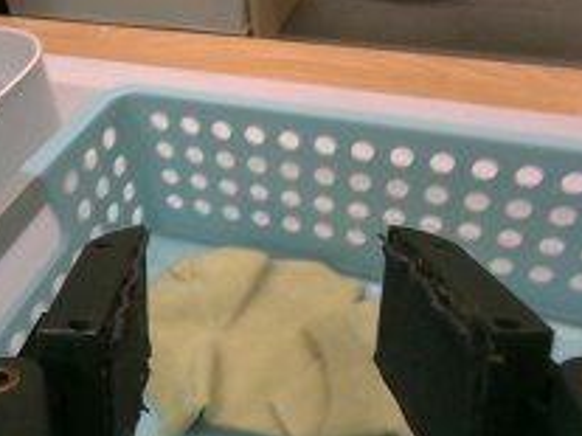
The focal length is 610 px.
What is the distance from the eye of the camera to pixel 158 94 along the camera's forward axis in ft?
0.852

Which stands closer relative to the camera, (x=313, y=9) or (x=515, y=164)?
(x=515, y=164)

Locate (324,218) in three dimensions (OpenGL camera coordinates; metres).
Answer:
(0.014, 0.000, -0.273)

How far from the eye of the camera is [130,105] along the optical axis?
0.867ft

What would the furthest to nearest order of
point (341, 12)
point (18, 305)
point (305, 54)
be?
point (341, 12), point (305, 54), point (18, 305)

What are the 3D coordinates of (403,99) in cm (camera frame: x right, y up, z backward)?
(6.7, 7.2, -38.9)

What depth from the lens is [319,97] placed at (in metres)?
0.399

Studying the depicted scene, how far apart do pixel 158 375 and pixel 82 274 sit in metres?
0.171

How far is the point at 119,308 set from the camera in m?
0.077

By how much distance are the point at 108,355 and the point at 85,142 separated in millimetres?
193

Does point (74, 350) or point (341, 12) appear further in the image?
point (341, 12)

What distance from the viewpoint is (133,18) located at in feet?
5.320

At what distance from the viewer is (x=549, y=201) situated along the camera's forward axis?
234mm

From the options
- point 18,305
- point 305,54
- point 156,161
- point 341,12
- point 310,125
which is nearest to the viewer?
point 18,305

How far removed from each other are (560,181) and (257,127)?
0.374ft

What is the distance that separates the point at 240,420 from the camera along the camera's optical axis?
225mm

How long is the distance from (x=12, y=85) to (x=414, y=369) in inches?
10.20

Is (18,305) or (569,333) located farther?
(569,333)

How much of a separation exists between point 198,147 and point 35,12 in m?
1.671

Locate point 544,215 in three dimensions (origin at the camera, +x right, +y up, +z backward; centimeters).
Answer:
(9.2, 0.1, -23.9)

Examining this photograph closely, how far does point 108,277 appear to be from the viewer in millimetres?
82

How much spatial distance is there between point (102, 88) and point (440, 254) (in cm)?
37.6

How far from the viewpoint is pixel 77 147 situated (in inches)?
9.52
